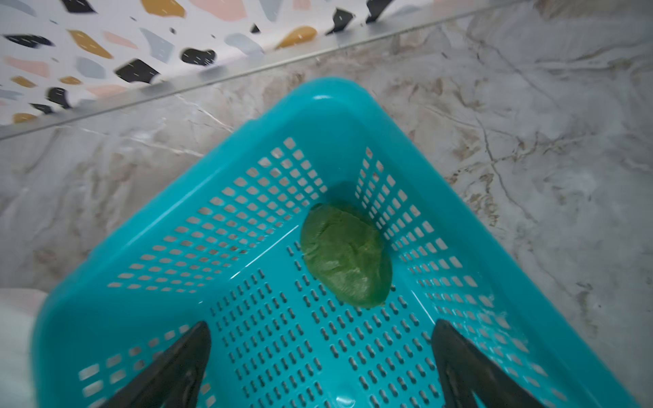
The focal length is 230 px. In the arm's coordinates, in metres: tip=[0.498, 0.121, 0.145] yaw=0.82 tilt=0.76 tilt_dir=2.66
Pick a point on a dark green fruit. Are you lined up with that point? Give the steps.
Dark green fruit: pixel (344, 257)
Spot straight below the gripper: (344, 305)
Error right in the image: about 0.002 m
Error up in the image: about 0.031 m
Image right, in the arm's axes = (cos(yaw), sin(yaw)) = (cos(0.82), sin(0.82)) = (0.682, 0.731)
Image up, in the arm's axes = (-sin(yaw), cos(yaw)) = (-0.731, 0.682)
Move = error right * image right + error up * image up = 0.002 * (0.682, 0.731) + 0.031 * (-0.731, 0.682) = (-0.021, 0.023) m
Target = tip + move = (0.498, 0.121) + (-0.021, 0.023) = (0.477, 0.144) m
Distance to move = sqrt((-0.021)^2 + 0.023^2) = 0.031 m
Lined up (within 0.02 m)? 0.031 >= 0.02, so no
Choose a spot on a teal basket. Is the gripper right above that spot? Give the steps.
Teal basket: pixel (318, 92)
Spot straight below the gripper: (344, 305)
Error right in the image: about -0.002 m
Error up in the image: about 0.118 m
Image right, in the arm's axes = (cos(yaw), sin(yaw)) = (cos(0.82), sin(0.82)) = (0.682, 0.731)
Image up, in the arm's axes = (-sin(yaw), cos(yaw)) = (-0.731, 0.682)
Move = error right * image right + error up * image up = -0.002 * (0.682, 0.731) + 0.118 * (-0.731, 0.682) = (-0.088, 0.079) m
Target = tip + move = (0.498, 0.121) + (-0.088, 0.079) = (0.410, 0.200) m
Distance to move = sqrt((-0.088)^2 + 0.079^2) = 0.118 m
Lined up (within 0.02 m)? 0.118 >= 0.02, so no
